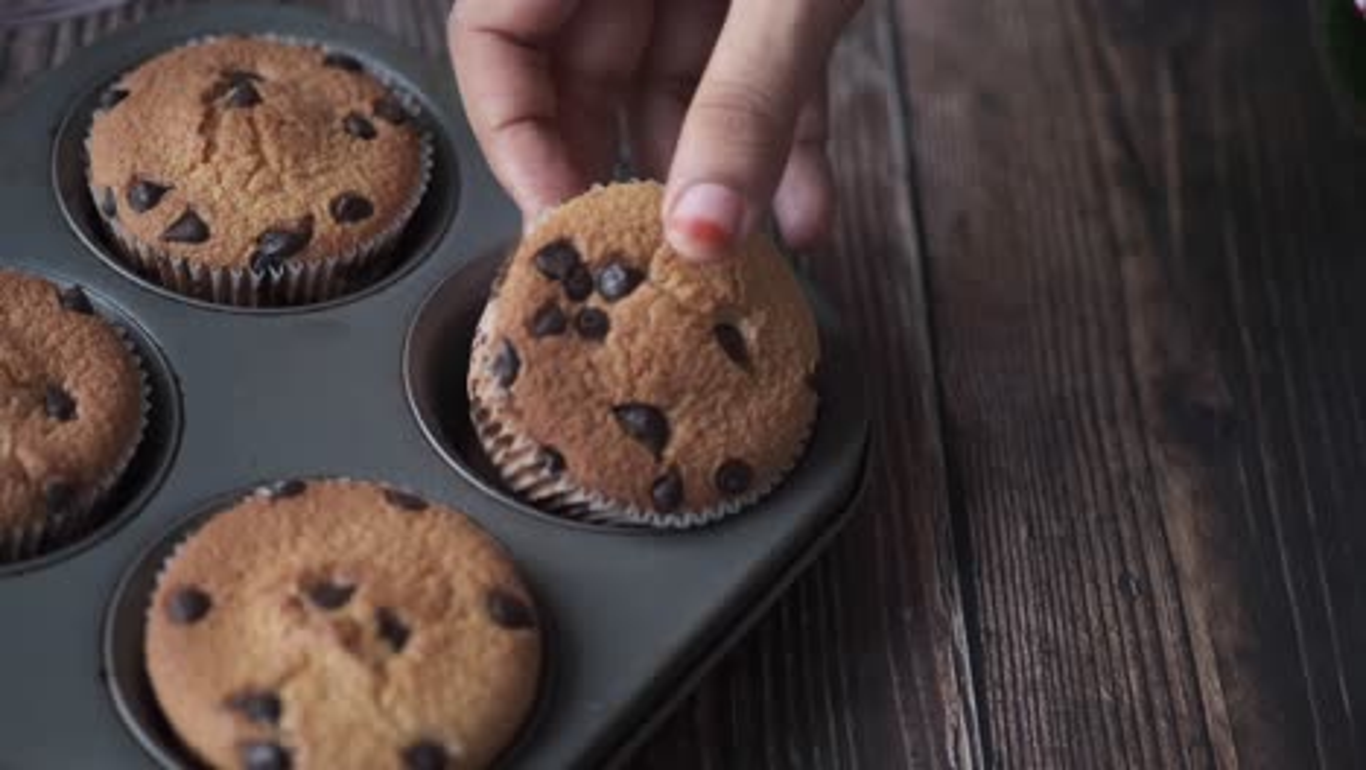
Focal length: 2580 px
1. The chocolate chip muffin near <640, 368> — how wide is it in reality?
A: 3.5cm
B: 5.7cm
B
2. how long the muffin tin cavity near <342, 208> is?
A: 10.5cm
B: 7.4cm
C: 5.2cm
B
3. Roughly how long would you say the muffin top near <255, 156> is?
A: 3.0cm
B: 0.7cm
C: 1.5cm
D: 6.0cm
D
